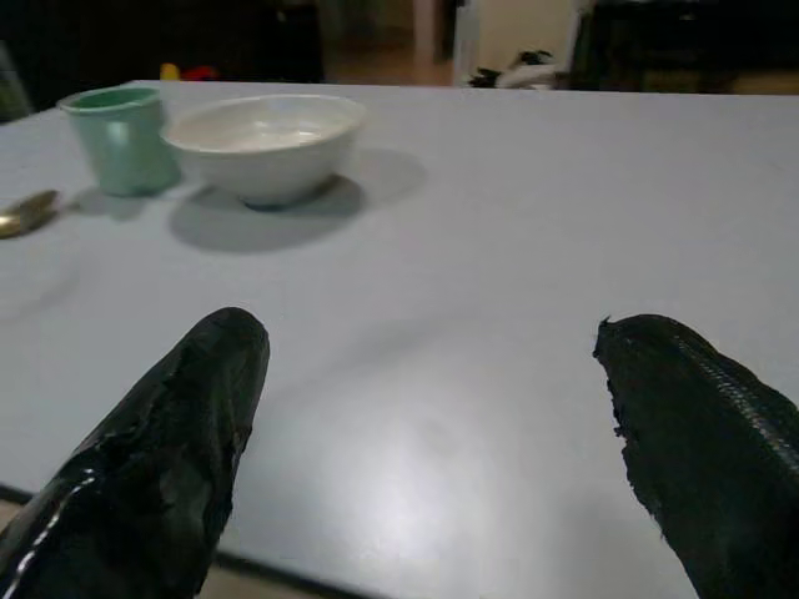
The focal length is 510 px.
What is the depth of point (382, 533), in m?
0.188
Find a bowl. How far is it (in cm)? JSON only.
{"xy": [262, 130], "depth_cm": 46.6}
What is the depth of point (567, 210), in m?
0.388
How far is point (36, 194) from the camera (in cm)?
42.7
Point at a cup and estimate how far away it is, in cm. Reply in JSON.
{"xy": [117, 121], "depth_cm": 41.0}
